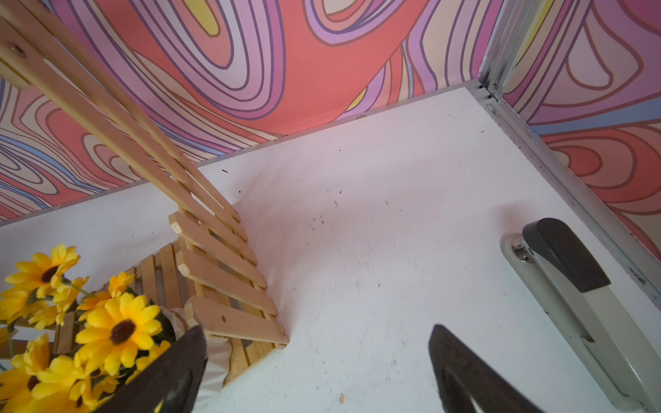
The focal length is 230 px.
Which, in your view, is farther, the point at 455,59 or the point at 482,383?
the point at 455,59

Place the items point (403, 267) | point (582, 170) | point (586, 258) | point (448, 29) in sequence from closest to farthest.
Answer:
point (586, 258) < point (403, 267) < point (582, 170) < point (448, 29)

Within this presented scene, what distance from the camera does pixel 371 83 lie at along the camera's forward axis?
432mm

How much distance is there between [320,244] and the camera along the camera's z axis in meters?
0.331

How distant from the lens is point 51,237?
0.464 metres

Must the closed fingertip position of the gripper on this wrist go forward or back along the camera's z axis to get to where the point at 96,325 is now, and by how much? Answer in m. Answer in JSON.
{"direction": "forward", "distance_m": 0.038}

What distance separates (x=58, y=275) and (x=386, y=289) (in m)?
0.289

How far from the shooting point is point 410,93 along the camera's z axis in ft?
1.500

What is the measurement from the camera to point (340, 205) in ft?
1.166

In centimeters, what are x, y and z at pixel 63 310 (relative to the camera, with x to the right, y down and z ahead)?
(-17.9, 6.8, 16.1)

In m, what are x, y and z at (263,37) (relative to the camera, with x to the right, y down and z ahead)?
(-0.086, -0.245, 0.359)

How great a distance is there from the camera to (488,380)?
0.064 meters

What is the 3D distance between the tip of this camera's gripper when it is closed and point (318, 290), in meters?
0.211

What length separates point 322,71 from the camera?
1.335 ft

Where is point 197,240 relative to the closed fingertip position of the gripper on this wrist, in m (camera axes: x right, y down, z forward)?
(-0.102, -0.024, 0.097)

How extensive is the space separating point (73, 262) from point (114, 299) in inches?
1.53

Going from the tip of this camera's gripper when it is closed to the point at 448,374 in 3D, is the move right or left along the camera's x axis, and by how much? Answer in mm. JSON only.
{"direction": "right", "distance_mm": 45}

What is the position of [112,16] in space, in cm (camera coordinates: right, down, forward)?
(-27.9, -24.0, 31.1)

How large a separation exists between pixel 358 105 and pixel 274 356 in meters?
0.420

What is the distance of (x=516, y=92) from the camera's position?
417 mm

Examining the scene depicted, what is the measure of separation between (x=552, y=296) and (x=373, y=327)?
18.5 cm

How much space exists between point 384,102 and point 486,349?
1.323 ft

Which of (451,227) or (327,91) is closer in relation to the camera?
(451,227)

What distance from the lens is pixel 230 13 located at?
0.332m

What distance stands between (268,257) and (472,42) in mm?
491

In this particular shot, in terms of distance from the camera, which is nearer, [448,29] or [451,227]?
[451,227]

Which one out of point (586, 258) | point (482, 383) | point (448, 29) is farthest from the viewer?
point (448, 29)
